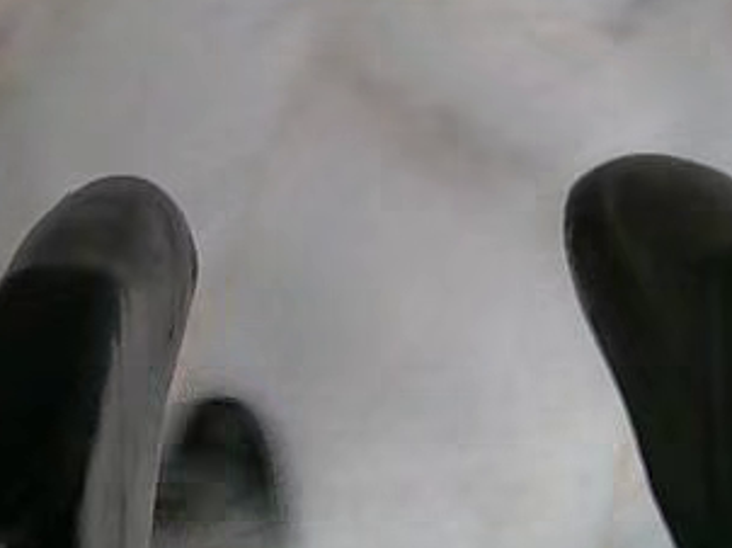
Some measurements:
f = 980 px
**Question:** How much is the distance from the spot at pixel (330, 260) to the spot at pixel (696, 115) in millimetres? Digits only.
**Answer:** 250

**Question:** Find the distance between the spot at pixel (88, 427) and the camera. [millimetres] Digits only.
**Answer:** 61

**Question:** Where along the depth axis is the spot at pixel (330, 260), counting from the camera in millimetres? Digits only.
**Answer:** 645

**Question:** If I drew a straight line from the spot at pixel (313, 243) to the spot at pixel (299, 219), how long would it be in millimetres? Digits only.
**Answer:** 18

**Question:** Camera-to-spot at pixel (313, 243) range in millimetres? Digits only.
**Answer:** 644

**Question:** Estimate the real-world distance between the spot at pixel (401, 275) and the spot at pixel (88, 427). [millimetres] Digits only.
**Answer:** 588

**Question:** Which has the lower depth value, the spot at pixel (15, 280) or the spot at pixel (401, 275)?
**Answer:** spot at pixel (15, 280)

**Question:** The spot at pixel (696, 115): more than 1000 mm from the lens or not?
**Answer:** No.

